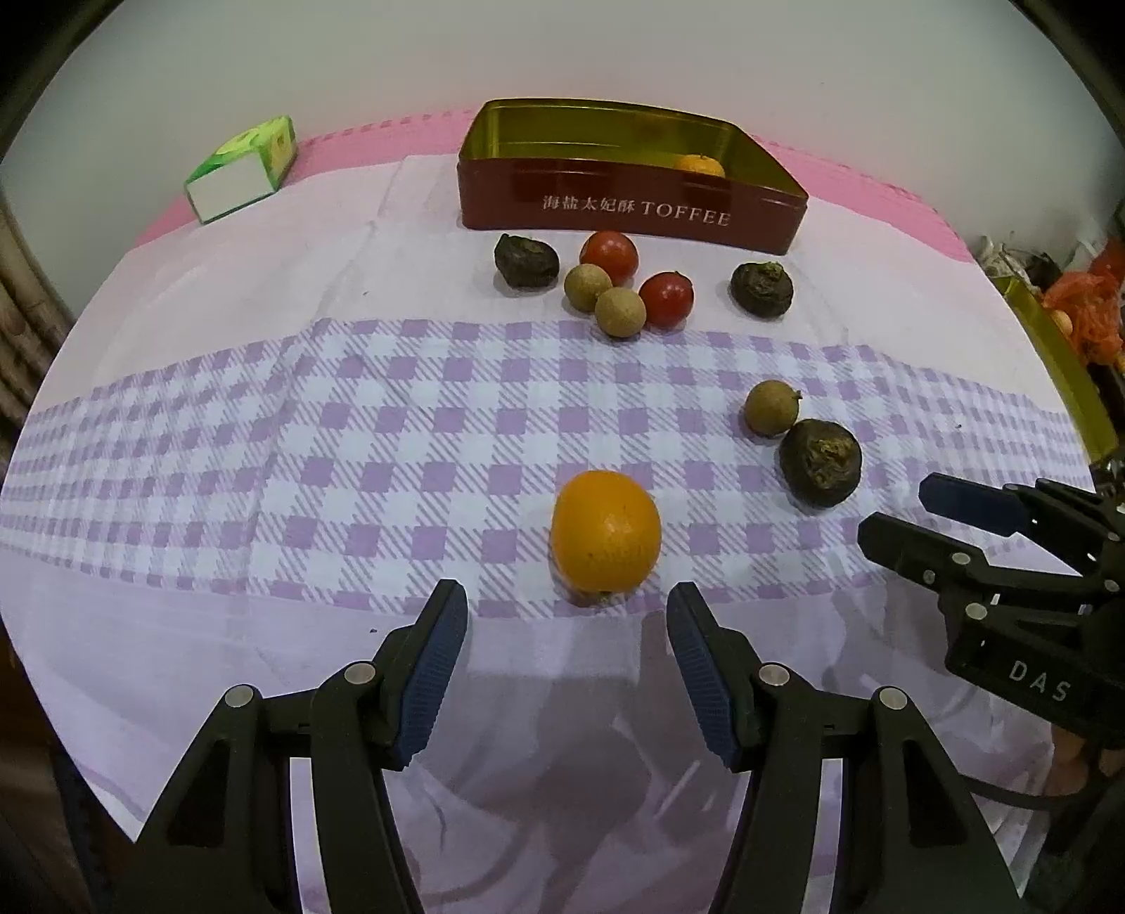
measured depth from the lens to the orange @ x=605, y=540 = 122 millimeters.
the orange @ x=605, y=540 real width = 35 millimeters.
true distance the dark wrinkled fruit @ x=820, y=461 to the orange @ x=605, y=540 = 96 millimeters.
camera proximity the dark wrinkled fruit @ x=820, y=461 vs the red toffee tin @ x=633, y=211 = The dark wrinkled fruit.
